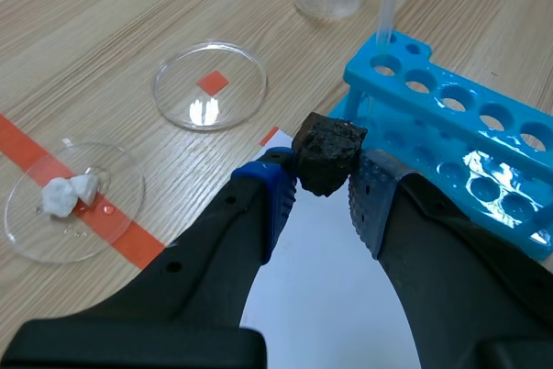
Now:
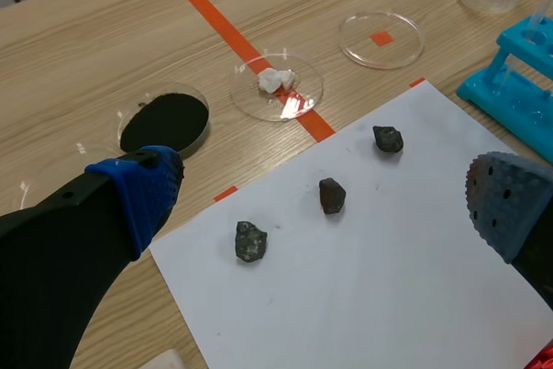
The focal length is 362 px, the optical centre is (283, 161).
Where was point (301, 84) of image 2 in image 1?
[112, 185]
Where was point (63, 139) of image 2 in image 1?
out of view
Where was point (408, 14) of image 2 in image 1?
[241, 40]
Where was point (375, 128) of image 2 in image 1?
hidden
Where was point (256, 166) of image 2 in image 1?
hidden
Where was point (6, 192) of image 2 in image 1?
out of view
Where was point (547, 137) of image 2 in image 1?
[437, 177]
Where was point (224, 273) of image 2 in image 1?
out of view
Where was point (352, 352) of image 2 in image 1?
out of view
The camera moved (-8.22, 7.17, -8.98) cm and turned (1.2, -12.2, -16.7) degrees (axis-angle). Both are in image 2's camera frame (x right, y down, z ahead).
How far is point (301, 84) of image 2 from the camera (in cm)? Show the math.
Match in image 1: (112, 185)
Lens distortion: small
With the camera's turn undone = (112, 185) rotated by (-1.2, 12.2, 16.7) degrees = (197, 155)
Shift in x = 197 - 301 = -104 px
Pixels from centre = 197 - 283 = -86 px
Depth = (focal length * move right - pixels from centre * move ahead) / shift = (362 * (-8.22) - (-86) * (-8.98)) / (-104) = (-2975.64 - 772.28) / (-104) = -3747.92 / (-104) = 36.0 cm
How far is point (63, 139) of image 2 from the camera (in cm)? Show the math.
Match in image 1: out of view, so can't triangulate
Depth by eye ~ 32.6 cm
